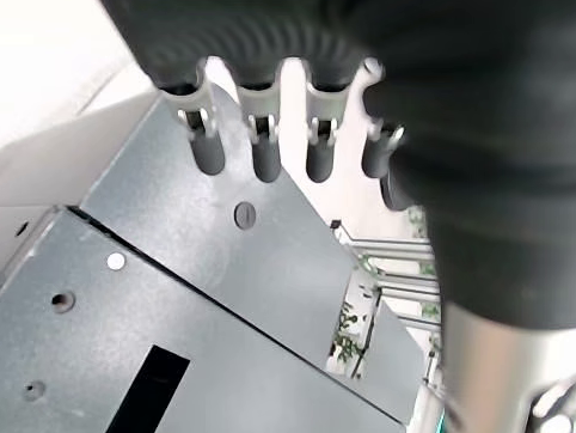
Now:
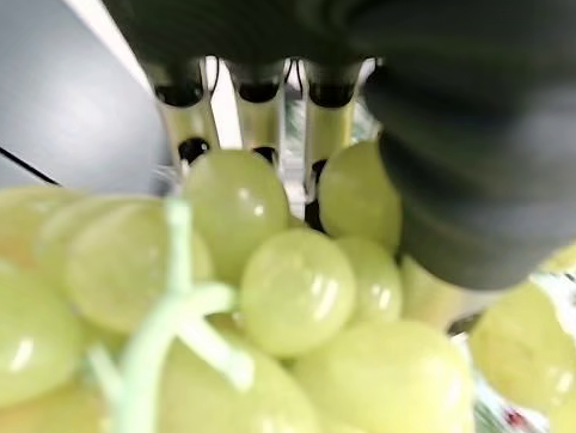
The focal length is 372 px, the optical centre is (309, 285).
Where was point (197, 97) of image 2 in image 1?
on the gripper
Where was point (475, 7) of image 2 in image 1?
on the gripper
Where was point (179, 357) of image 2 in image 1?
out of view
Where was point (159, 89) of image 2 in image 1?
on the gripper
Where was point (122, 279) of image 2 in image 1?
out of view
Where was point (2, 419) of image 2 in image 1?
out of view
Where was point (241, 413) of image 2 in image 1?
out of view
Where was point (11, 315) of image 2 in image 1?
out of view
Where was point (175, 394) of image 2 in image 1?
out of view
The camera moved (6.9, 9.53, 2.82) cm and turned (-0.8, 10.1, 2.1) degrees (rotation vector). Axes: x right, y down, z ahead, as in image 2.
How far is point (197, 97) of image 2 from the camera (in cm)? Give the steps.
In image 1: it moves with the camera, so can't triangulate
Estimated depth: about 11.0 cm
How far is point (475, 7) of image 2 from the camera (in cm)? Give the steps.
In image 1: it moves with the camera, so can't triangulate
Estimated depth: about 4.2 cm
